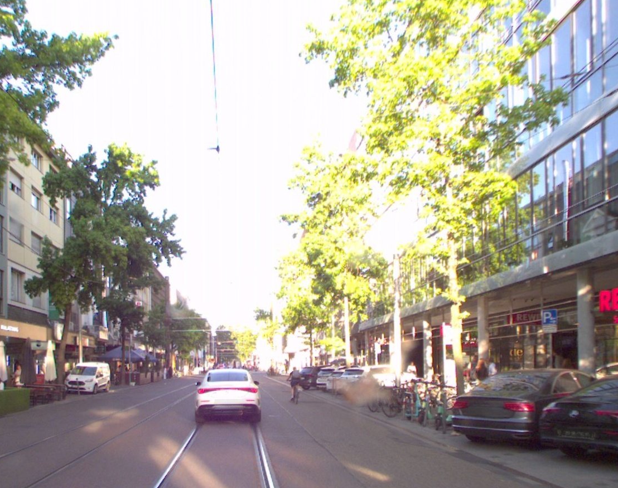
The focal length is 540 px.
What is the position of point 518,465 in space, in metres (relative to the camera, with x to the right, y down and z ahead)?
(3.31, 3.51, 8.74)

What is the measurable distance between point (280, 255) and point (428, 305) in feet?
63.3

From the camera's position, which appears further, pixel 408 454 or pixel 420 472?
pixel 408 454

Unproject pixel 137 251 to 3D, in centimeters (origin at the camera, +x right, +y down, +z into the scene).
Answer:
(-900, 30, 2763)

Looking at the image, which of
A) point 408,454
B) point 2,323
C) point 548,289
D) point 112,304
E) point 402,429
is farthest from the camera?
point 112,304

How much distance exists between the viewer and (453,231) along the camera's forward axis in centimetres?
1490

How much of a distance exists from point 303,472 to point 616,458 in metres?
5.42

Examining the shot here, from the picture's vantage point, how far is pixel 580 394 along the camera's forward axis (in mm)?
9277

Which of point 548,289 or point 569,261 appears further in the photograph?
point 548,289

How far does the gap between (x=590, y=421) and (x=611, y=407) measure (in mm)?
347

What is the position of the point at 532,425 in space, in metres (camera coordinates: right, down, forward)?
(4.01, 3.29, 10.12)

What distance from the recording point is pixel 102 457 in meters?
8.29

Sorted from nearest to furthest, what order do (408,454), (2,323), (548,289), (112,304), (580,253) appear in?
(408,454) < (580,253) < (548,289) < (2,323) < (112,304)

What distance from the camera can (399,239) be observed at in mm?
16237

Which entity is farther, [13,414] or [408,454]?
[13,414]

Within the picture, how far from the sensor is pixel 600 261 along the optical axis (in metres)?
15.7

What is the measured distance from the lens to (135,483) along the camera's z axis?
640 cm

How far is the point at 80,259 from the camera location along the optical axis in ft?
86.1

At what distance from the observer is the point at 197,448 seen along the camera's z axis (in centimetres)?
929

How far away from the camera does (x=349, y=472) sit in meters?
7.45

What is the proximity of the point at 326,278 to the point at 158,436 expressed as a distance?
17906 mm

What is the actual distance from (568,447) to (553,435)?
0.88m

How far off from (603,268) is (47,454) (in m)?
15.3
